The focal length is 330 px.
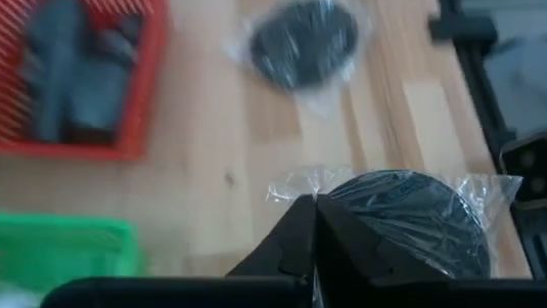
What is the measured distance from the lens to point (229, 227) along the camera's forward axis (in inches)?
8.92

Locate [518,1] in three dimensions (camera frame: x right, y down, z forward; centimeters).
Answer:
(105.3, -65.4, 135.6)

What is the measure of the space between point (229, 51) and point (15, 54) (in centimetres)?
14.7

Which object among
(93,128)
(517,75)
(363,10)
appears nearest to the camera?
(93,128)

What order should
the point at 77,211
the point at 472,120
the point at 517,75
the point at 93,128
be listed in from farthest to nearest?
the point at 517,75, the point at 472,120, the point at 77,211, the point at 93,128

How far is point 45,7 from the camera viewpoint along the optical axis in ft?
0.74

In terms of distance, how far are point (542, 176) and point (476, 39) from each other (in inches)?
5.19

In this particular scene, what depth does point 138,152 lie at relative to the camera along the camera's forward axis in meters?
0.23

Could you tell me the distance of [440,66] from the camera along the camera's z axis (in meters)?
0.27

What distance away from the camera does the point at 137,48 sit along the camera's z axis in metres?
0.23

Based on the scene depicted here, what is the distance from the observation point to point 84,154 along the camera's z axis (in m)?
0.18

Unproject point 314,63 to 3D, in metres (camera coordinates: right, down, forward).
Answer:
(0.032, -0.071, 0.258)

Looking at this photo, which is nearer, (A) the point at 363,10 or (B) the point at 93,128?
(B) the point at 93,128

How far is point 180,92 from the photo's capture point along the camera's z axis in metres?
0.26

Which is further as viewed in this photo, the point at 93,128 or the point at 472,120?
the point at 472,120

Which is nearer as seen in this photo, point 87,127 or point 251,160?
point 87,127

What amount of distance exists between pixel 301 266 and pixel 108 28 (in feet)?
0.79

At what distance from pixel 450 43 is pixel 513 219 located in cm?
15.0

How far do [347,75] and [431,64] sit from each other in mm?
74

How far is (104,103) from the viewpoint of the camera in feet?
0.68

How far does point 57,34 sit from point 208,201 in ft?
0.48

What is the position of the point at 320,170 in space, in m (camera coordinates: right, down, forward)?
(0.034, 0.012, 0.239)

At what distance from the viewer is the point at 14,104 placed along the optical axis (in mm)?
232
